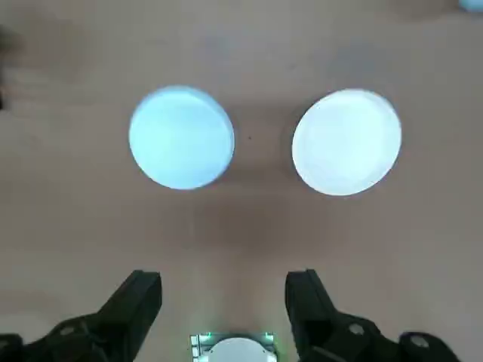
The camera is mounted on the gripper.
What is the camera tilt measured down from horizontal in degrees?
approximately 68 deg
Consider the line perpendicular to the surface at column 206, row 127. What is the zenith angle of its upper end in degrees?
approximately 24 deg
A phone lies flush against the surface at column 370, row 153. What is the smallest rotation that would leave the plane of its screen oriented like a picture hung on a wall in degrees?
approximately 85 deg
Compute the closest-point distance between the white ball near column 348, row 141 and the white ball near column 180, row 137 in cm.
approximately 9.7 cm
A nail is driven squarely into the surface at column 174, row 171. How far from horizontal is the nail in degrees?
approximately 68 deg
